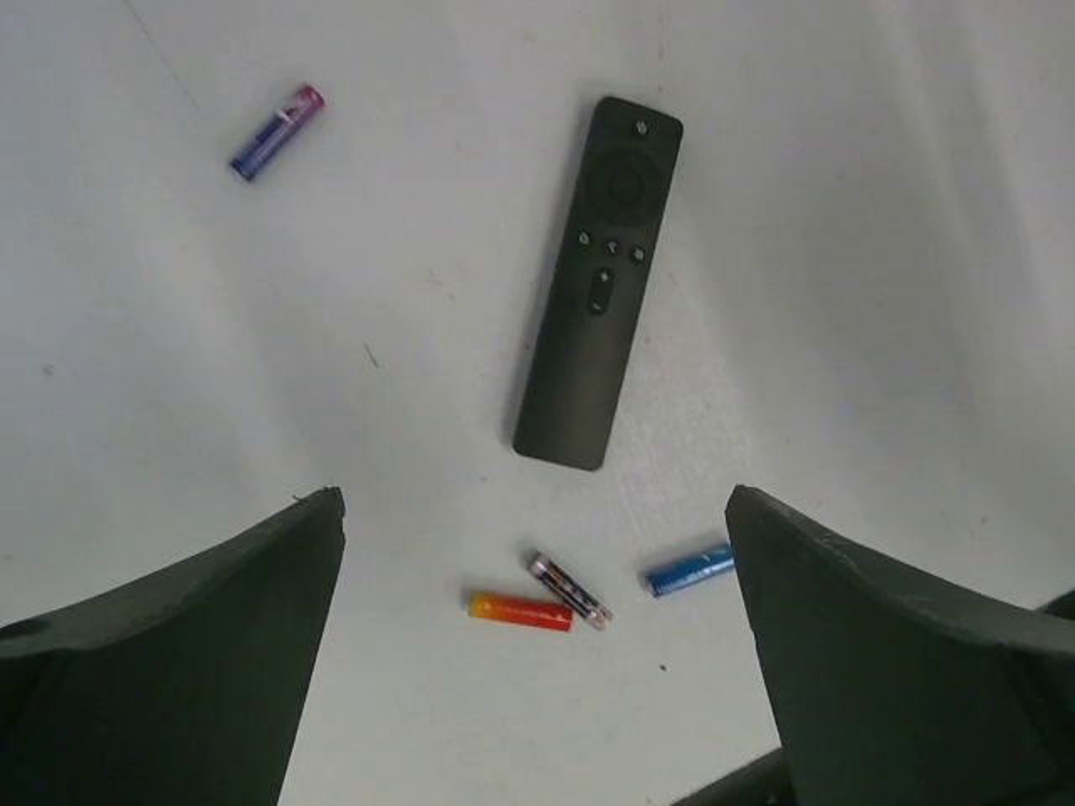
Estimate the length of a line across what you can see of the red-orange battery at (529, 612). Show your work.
Real size: about 4.3 cm
Edges: (470, 603), (571, 619)
Size in the image = sqrt((571 - 470)^2 + (619 - 603)^2) = 102 px
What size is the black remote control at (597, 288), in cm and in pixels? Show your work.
Real size: about 14.8 cm
Edges: (555, 462), (641, 107)
Size in the image = sqrt((641 - 555)^2 + (462 - 107)^2) = 365 px
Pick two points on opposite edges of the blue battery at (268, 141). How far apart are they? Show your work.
Real size: about 4.2 cm
Edges: (239, 172), (316, 91)
Size in the image = sqrt((316 - 239)^2 + (172 - 91)^2) = 112 px
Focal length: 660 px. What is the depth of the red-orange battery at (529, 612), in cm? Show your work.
Depth = focal length * real size / size in the image = 660 * 4.3 / 102 = 27.8 cm
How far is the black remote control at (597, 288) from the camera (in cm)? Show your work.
Depth = focal length * real size / size in the image = 660 * 14.8 / 365 = 26.8 cm
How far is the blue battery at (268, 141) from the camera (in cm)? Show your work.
Depth = focal length * real size / size in the image = 660 * 4.2 / 112 = 24.8 cm
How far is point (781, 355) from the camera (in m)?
0.29
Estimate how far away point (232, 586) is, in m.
0.10
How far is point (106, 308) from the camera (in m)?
0.24
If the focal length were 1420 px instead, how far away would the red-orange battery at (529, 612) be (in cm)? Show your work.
Depth = focal length * real size / size in the image = 1420 * 4.3 / 102 = 59.9 cm
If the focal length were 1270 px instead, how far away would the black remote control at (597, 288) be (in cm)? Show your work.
Depth = focal length * real size / size in the image = 1270 * 14.8 / 365 = 51.5 cm
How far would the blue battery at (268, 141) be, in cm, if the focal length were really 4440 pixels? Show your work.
Depth = focal length * real size / size in the image = 4440 * 4.2 / 112 = 166.5 cm
